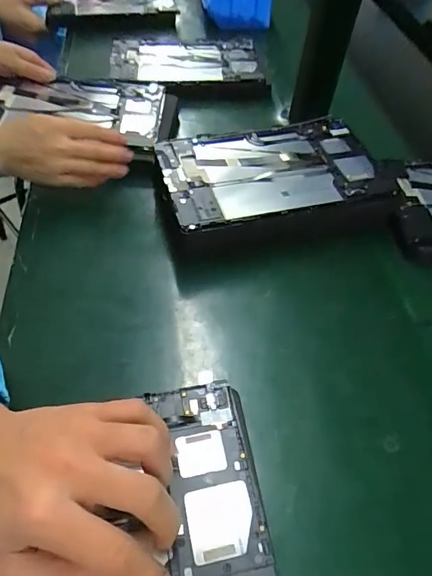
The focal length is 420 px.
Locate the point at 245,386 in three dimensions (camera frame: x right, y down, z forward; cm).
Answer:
(2.5, 8.4, 36.0)

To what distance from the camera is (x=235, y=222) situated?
1.339 ft

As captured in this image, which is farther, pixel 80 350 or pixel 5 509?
pixel 80 350

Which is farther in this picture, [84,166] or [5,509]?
[84,166]

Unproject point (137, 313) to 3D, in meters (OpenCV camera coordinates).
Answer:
(-0.072, 0.024, 0.392)

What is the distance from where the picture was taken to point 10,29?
0.804 m

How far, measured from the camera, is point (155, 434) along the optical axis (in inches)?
9.75

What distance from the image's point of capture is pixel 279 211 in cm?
42.3

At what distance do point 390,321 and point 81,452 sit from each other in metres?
0.299

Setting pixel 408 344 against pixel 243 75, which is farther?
pixel 243 75

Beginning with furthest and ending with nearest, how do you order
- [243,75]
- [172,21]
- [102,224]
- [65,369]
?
1. [172,21]
2. [243,75]
3. [102,224]
4. [65,369]

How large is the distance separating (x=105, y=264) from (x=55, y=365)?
116 millimetres

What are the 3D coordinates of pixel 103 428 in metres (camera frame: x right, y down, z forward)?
(-0.066, 0.083, 0.249)

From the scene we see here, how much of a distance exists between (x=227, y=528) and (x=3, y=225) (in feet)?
4.489

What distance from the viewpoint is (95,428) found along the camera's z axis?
0.815 ft

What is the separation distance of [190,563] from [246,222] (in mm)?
281

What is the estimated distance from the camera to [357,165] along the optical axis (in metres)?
0.474

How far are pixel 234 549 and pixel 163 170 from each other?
354 millimetres

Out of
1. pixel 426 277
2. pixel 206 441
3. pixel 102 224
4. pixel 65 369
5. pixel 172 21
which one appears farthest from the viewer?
pixel 172 21

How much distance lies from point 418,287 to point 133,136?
38.6cm

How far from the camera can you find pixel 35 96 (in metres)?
0.576

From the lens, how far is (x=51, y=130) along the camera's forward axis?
446 millimetres

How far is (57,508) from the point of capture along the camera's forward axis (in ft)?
0.704
